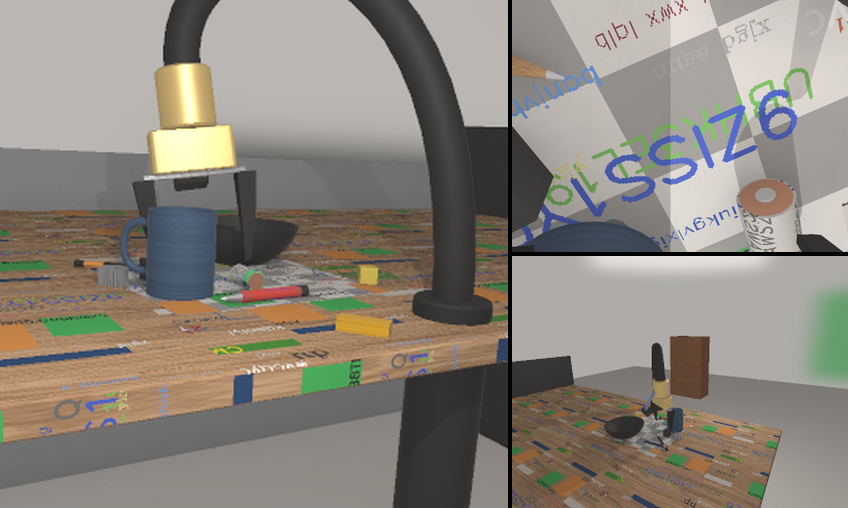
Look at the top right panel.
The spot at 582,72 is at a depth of 4.5 in.
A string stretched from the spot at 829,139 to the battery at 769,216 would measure 2.0 in.
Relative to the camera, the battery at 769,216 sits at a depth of 4.9 in.
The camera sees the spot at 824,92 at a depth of 5.3 in.
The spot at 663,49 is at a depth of 4.6 in.
